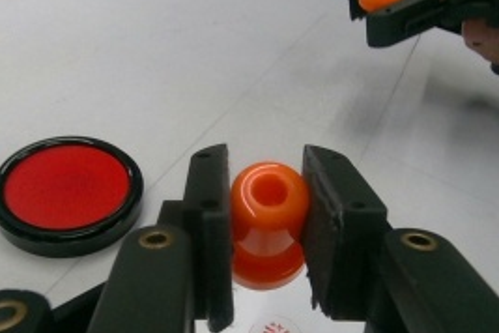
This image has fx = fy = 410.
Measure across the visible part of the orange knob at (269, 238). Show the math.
Actual size ≈ 3.2 cm
Opposite edges: (269, 163), (269, 289)
Apparent size = 289 - 163 = 126 px
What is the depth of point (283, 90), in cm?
29.7
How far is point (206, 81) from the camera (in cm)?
28.8
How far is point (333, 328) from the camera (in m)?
0.178
